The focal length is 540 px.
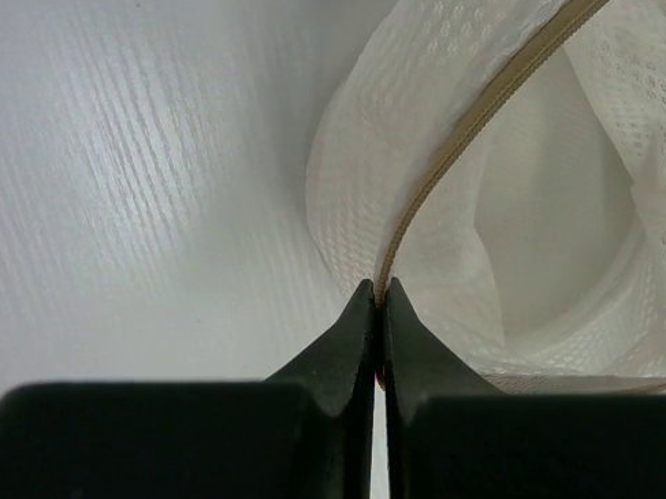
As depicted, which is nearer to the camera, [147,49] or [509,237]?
[147,49]

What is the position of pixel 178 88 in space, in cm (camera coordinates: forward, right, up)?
(18.9, -5.4, 5.6)

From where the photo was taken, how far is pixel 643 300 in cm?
24.3

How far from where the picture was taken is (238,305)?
0.223 metres

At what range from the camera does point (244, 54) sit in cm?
18.7

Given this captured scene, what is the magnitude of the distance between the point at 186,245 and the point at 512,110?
0.461ft

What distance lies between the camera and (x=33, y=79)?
18.2 centimetres

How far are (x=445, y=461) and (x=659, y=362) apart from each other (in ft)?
0.917

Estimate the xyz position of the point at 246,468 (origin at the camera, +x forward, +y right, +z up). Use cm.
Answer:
(3.3, -0.5, -1.3)

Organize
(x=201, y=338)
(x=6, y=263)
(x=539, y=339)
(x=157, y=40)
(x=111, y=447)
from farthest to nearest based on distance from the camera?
(x=539, y=339)
(x=201, y=338)
(x=6, y=263)
(x=157, y=40)
(x=111, y=447)

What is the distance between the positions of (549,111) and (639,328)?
118 millimetres

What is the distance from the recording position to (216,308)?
0.222 m

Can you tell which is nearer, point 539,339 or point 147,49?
point 147,49

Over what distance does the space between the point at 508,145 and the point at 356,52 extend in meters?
0.076

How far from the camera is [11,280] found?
0.677 ft

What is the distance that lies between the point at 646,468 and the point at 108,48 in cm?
19.4

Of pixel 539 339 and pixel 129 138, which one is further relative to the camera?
pixel 539 339

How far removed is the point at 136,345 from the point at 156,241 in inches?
1.79

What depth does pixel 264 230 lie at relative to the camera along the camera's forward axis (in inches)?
8.38

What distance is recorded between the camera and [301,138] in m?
0.201

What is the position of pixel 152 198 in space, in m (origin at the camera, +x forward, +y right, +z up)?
(0.202, -0.066, 0.019)

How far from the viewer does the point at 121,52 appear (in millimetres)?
182

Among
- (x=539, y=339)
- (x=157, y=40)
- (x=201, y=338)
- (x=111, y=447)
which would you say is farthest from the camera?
(x=539, y=339)
